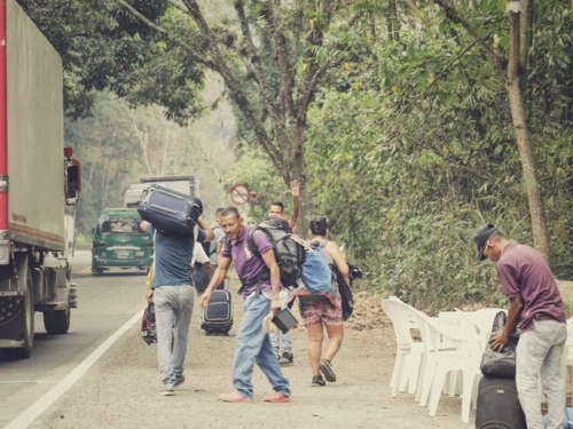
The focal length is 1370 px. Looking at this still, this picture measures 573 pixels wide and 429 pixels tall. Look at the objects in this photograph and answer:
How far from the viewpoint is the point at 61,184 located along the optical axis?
19892 mm

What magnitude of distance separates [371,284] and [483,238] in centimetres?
1936

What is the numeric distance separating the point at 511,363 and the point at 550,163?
905cm

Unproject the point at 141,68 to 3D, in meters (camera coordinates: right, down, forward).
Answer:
(-3.91, -3.96, 37.08)

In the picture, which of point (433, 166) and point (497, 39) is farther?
point (433, 166)

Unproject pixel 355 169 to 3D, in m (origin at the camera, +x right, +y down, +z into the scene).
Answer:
(1.21, -0.78, 23.77)

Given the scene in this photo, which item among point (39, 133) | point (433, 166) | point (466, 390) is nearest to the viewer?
point (466, 390)

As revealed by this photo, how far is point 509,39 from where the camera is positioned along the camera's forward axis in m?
16.1

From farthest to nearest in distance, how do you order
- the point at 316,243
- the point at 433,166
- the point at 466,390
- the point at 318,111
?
the point at 318,111 > the point at 433,166 > the point at 316,243 > the point at 466,390

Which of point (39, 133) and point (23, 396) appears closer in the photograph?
point (23, 396)

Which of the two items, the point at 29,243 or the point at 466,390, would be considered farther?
the point at 29,243

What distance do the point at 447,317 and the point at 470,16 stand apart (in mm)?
5622

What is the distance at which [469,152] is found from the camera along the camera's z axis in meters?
21.1

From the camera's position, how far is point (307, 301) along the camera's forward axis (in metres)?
13.6

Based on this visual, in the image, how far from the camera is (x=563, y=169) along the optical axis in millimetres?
18129

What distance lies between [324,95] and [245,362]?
21.9 m

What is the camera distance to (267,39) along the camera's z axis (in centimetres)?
3675

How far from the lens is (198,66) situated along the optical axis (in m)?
36.3

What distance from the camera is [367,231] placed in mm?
31723

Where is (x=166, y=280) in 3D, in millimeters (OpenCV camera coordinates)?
(-1114, 619, 12767)

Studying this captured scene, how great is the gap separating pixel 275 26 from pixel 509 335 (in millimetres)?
19856

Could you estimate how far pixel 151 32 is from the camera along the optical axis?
1479 inches

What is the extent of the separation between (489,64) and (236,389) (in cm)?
671
